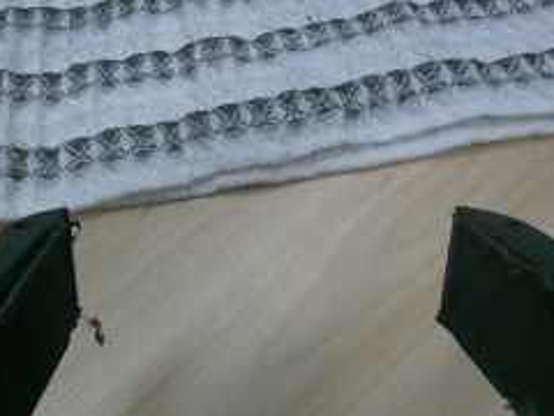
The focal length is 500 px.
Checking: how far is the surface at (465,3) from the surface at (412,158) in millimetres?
79 millimetres
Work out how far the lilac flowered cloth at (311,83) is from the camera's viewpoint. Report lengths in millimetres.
There isn't a lilac flowered cloth in this view.
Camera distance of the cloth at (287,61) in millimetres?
183 millimetres
